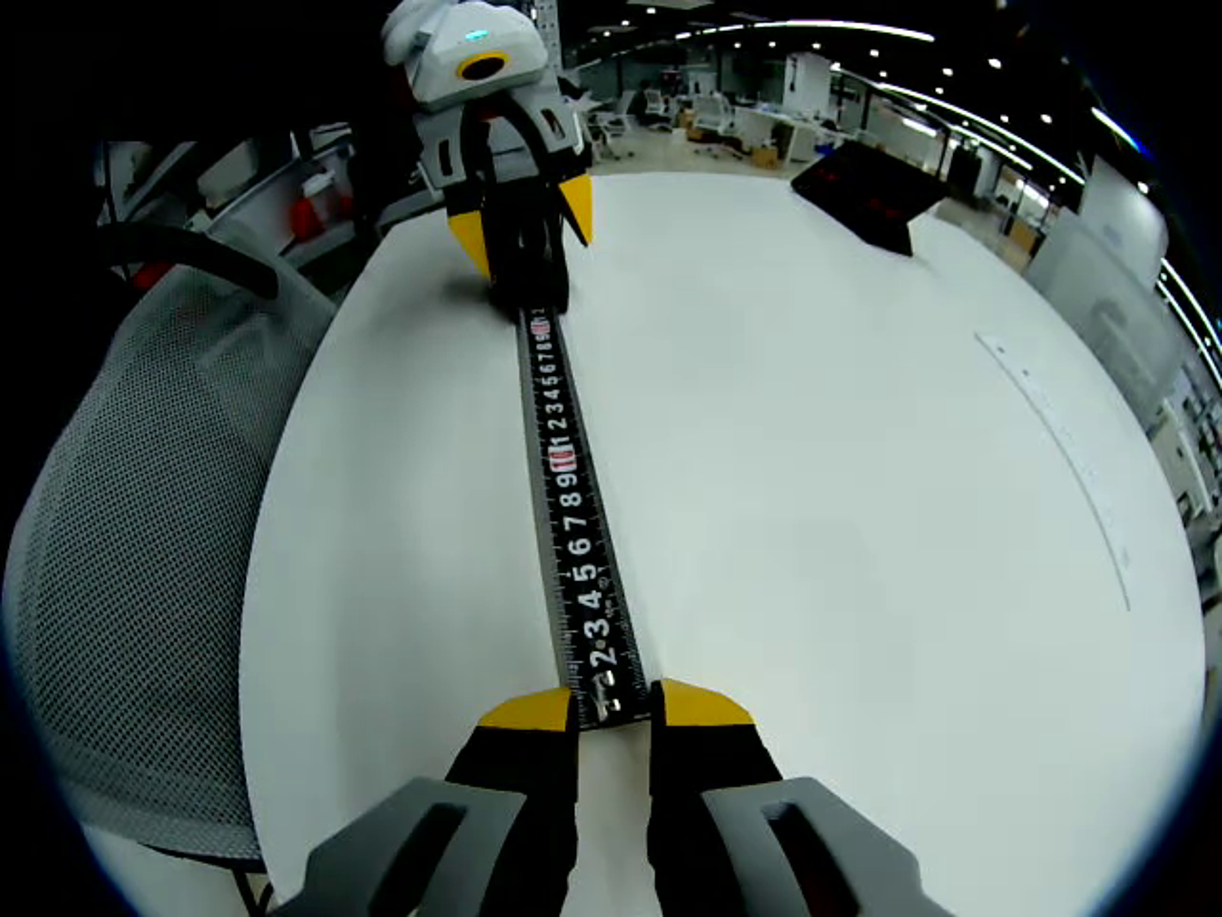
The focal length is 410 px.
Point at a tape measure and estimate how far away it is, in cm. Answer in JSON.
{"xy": [592, 625], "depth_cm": 12.5}
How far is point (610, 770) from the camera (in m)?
0.111
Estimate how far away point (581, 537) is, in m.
0.146
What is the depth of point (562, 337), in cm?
21.6
